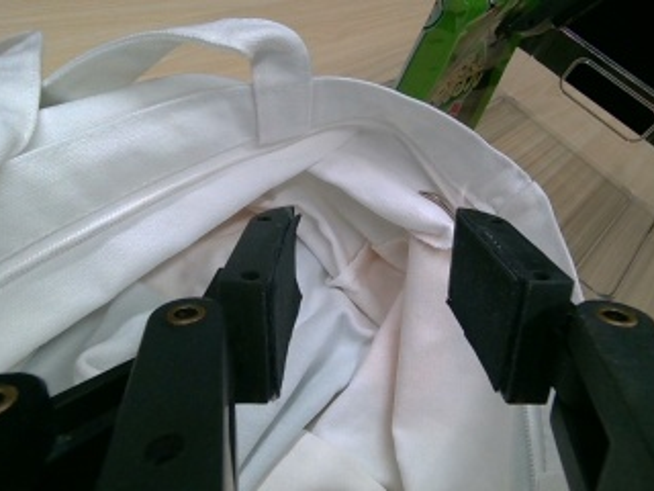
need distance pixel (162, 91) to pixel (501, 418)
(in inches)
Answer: About 7.4 inches.
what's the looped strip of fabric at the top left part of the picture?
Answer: a bag handle
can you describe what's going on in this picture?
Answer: a black two-fingered gripper is held open over a white fabric bag with a handle and a zipper. the inside of the bag looks like loose, wrinkled pale cloth. behind it there's a light wood-look surface with something bright green and some dark and metal wire items at the top right.
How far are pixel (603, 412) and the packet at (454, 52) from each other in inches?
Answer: About 7.5 inches.
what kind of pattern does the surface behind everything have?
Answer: light wood grain
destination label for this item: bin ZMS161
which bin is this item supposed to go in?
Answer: ZMS161
